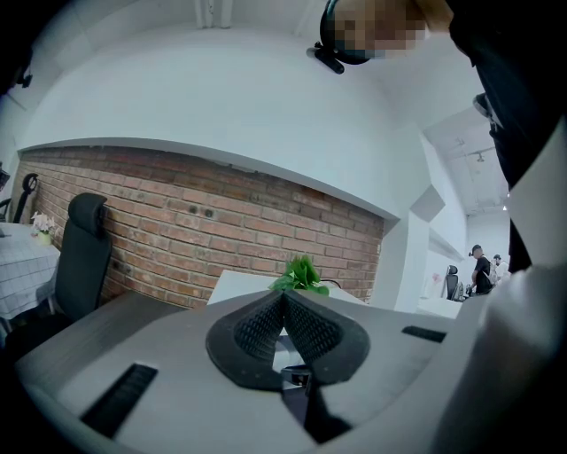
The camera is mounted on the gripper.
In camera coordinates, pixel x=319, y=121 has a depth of 53.4 cm.
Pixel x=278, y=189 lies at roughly 61.0 cm from the camera.
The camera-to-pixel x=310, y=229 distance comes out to 65.0 cm.
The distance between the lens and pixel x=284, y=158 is 48.0 cm.
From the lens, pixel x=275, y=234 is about 59.7 cm away.
